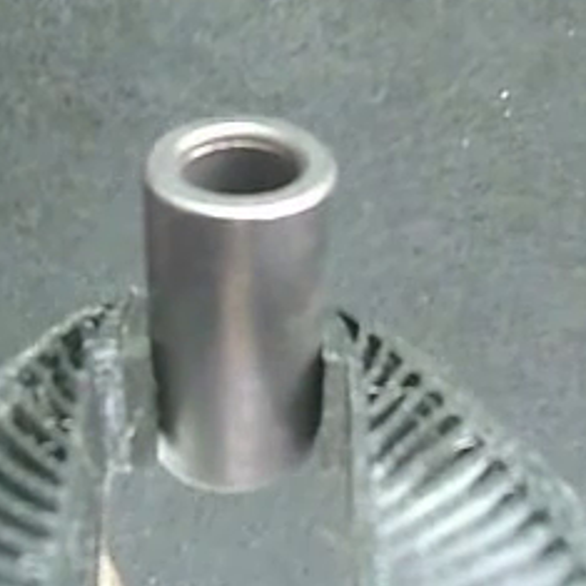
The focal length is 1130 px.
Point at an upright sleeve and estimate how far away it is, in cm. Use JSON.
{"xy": [238, 293], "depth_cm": 11.4}
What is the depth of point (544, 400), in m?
0.24
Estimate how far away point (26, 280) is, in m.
0.22
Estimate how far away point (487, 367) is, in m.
0.24
